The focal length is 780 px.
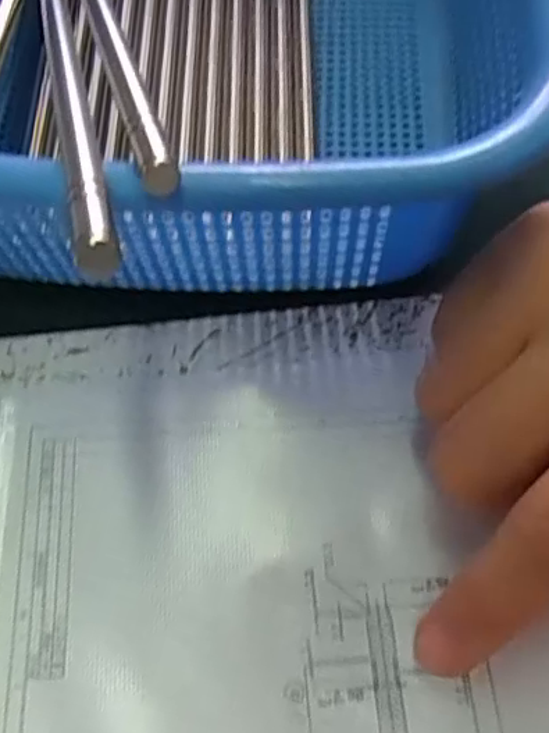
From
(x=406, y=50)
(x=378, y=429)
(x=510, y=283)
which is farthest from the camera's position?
(x=406, y=50)

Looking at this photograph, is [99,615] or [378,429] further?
[378,429]

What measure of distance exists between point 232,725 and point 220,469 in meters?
0.06

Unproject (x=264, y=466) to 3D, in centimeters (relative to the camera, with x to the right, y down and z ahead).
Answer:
(-0.2, 2.6, 20.0)

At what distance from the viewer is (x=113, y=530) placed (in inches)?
7.59

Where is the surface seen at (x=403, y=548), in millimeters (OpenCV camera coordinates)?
(32, 45, 192)

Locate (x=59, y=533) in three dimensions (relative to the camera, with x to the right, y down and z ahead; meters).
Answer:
(-0.053, 0.041, 0.193)

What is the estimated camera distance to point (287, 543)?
19.2 centimetres

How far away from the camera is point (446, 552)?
191mm

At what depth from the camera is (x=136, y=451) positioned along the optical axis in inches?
7.96

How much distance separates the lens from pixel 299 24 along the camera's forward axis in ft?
0.90

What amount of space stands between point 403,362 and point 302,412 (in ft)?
0.11

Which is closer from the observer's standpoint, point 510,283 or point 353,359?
point 510,283

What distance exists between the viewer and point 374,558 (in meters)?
0.19

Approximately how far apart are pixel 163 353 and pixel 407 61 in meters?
0.14

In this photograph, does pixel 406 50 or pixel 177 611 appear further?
pixel 406 50

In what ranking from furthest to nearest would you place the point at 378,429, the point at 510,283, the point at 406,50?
the point at 406,50
the point at 378,429
the point at 510,283

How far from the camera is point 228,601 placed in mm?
186

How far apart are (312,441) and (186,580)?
0.05 m

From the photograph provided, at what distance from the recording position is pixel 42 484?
0.20 m

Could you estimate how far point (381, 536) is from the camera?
0.19m

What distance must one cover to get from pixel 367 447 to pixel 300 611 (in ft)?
0.15

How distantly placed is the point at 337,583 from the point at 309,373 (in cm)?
5.8
